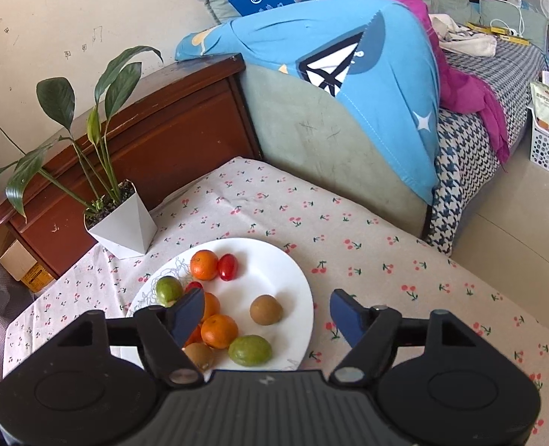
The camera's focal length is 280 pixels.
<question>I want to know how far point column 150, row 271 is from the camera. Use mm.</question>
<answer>Point column 150, row 271 appears at a camera distance of 341 millimeters.</answer>
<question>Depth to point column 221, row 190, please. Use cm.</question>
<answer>The range from the camera to point column 221, row 190 is 43.4 centimeters.</answer>
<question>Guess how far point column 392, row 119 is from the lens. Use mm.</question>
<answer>The depth of point column 392, row 119 is 254 millimeters.</answer>
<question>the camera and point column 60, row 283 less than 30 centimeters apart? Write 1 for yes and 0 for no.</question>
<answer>0</answer>
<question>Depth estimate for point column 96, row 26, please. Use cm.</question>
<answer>The camera sees point column 96, row 26 at a depth of 49.8 centimeters.</answer>
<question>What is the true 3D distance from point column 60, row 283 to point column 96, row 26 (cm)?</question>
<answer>From point column 60, row 283 to point column 96, row 26 it is 65.9 centimeters.</answer>
